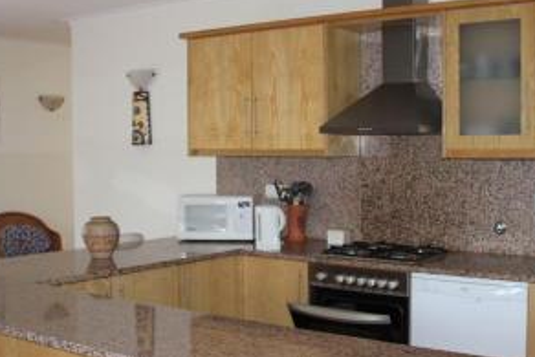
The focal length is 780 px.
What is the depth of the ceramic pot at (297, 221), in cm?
473.0
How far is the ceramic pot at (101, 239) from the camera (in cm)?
379.7
